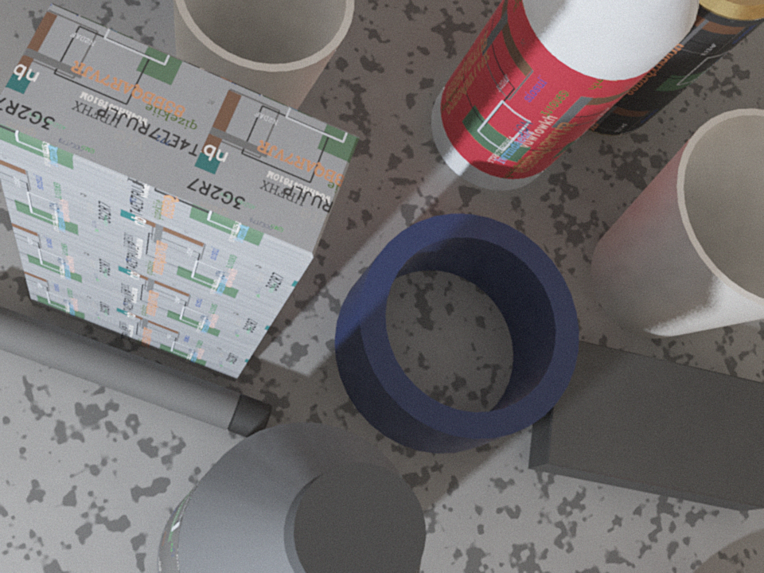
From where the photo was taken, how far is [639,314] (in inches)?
18.17

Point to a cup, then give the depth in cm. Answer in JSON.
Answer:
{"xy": [663, 247], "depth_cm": 41.1}

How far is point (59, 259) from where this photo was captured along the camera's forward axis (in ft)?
1.130

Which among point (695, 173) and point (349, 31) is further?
point (349, 31)

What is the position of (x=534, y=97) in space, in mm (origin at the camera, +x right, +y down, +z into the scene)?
(63, -78, 407)

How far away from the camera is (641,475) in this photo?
0.443 meters

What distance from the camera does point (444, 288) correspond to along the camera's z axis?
1.536ft

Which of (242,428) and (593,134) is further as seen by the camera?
(593,134)

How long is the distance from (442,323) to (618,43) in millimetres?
158

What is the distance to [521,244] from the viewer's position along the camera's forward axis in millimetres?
431

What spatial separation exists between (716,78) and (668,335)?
0.537ft

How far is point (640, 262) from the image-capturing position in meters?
0.434

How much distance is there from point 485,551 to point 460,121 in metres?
0.196

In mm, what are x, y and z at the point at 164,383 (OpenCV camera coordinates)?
(-90, 40, 405)

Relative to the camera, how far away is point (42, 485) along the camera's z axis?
0.397 metres

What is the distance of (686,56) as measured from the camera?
437 mm

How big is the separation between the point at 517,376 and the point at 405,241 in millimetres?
88

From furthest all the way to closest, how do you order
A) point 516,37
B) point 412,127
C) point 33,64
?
point 412,127
point 516,37
point 33,64
